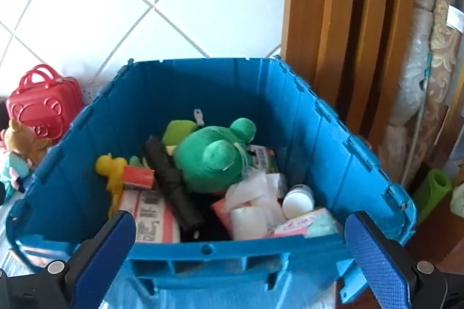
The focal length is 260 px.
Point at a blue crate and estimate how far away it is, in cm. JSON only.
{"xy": [198, 281], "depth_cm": 21.3}
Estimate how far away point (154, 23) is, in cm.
75.0
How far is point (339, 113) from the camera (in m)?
0.909
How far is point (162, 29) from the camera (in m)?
0.765
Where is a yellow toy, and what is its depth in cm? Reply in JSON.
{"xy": [109, 166], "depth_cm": 34.7}
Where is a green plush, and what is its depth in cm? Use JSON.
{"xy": [212, 156], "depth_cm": 30.9}
